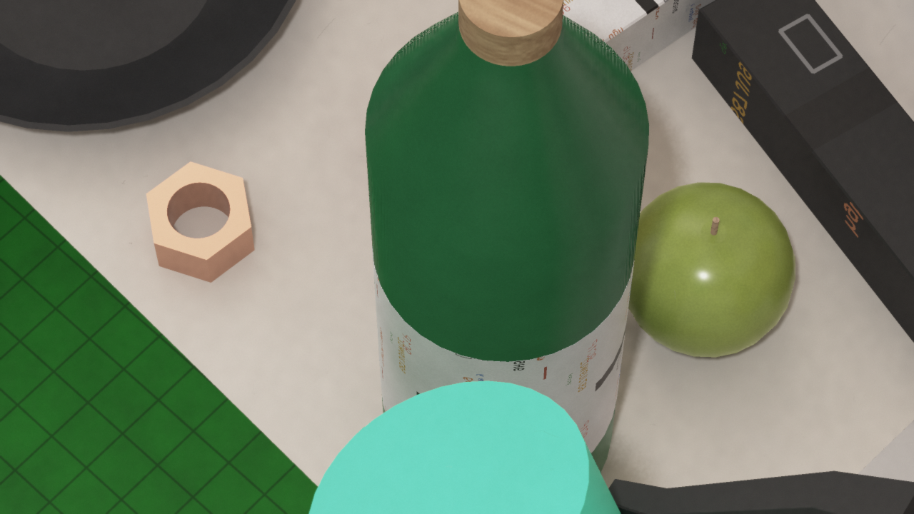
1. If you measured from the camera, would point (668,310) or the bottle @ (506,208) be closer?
Pretty sure it's the bottle @ (506,208).
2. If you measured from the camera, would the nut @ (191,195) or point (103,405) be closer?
Pretty sure it's the nut @ (191,195).
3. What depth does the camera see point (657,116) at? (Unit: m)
Somewhere near 1.109 meters.
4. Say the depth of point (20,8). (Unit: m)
About 1.128 meters.
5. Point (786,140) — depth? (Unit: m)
1.074 meters.
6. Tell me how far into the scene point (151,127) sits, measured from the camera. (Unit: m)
Depth: 1.107 meters.
